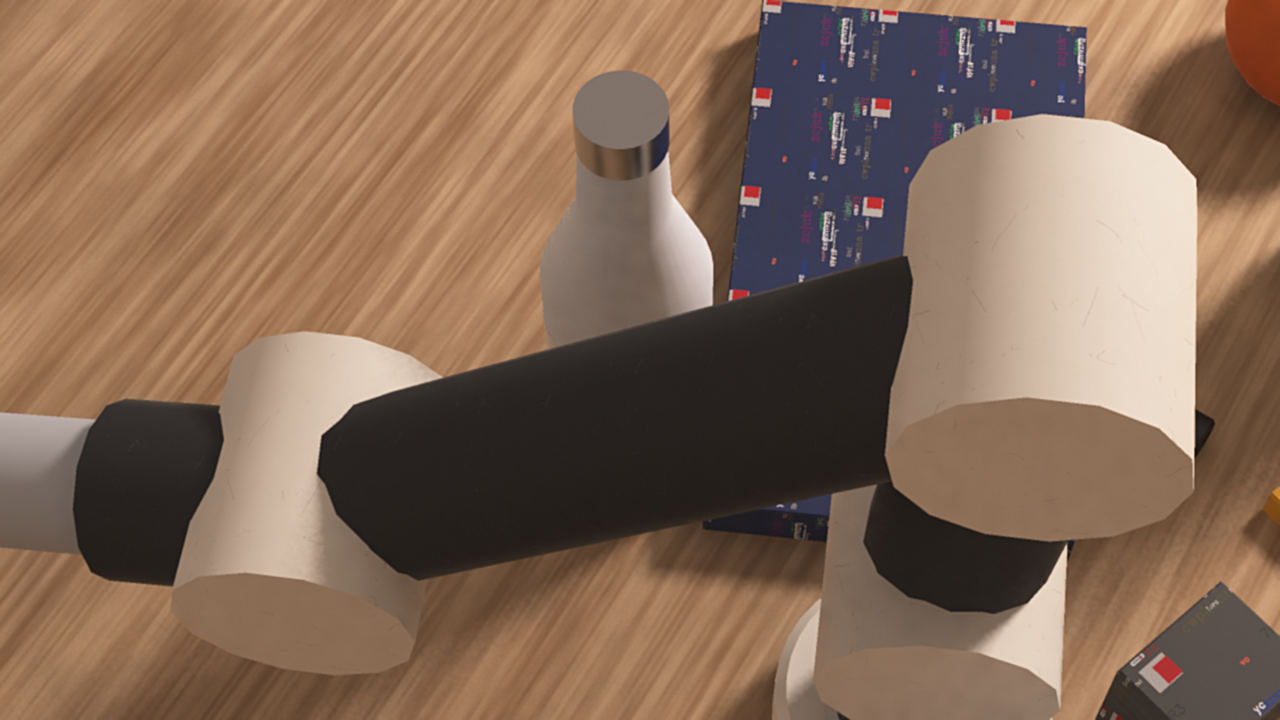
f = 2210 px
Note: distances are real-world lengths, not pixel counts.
the point at x=828, y=422 to the point at x=1246, y=689 dist ... 0.164 m
the point at x=1234, y=610 to the point at x=1147, y=240 dist ... 0.157 m
the point at x=379, y=600 to the point at x=913, y=693 dist ... 0.168 m
depth at the point at x=828, y=422 ... 0.574 m
the point at x=913, y=693 range from camera ... 0.686 m
z offset the point at x=574, y=593 from the point at x=1246, y=689 ... 0.212 m
which farther the point at x=379, y=600 vs the point at x=1147, y=240 ... the point at x=379, y=600
